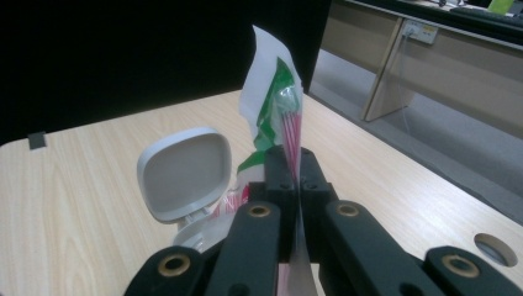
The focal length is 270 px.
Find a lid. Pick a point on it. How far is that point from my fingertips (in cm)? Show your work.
Where the fingertips would meet: pixel (282, 163), depth ≈ 11.2 cm
Lid: pixel (184, 163), depth ≈ 20.4 cm
Ahead = object depth - fingertip depth = 20.4 - 11.2 = 9.2 cm
Right of the fingertips ≈ -6.7 cm
Down from the fingertips ≈ 0.5 cm
Straight-line distance = sqrt(ahead^2 + right^2 + down^2) = sqrt(9.2^2 + (-6.7)^2 + 0.5^2) = 11.4 cm
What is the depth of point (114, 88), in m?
0.641
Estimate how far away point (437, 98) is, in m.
1.426
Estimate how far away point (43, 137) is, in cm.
44.5
